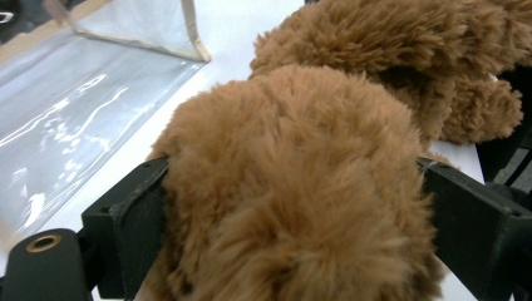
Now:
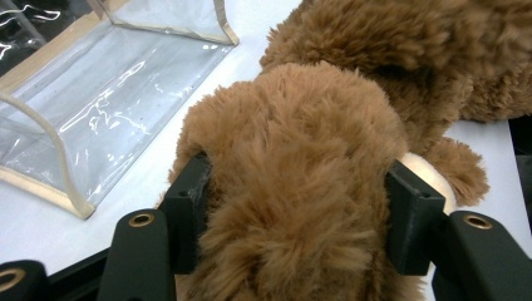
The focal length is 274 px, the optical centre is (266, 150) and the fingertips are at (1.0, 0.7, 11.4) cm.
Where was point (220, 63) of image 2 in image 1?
[189, 79]
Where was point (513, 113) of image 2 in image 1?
[486, 135]
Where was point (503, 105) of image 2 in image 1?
[476, 127]
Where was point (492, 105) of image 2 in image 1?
[465, 126]
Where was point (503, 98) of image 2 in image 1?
[475, 119]
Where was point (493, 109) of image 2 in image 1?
[467, 130]
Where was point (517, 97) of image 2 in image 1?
[488, 119]
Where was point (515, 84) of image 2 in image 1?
[485, 106]
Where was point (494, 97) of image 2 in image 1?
[467, 118]
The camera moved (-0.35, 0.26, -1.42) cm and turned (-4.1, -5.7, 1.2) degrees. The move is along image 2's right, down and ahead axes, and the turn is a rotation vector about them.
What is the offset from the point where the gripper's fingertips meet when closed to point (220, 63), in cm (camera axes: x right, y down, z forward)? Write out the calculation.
Match in image 1: (189, 79)
Lens distortion: small
Without the rotation = (189, 79) rotated by (4.1, 5.7, -1.2) degrees = (215, 61)
Parallax in x = 215 − 220 = -5 px, too small to triangulate
Estimated depth ≈ 31.4 cm
Right of the camera = (x − centre x) × depth / focal length = (220 − 266) × 31.4 / 274 = -5.3 cm
Down from the camera = (y − centre y) × depth / focal length = (63 − 150) × 31.4 / 274 = -10.0 cm
From the fingertips = (right, down, depth) − fingertips = (-5.3, -10.0, 31.4) − (1.0, 0.7, 11.4) = (-6.3, -10.7, 20.0) cm
If I closed now, would that point be between the fingertips? no
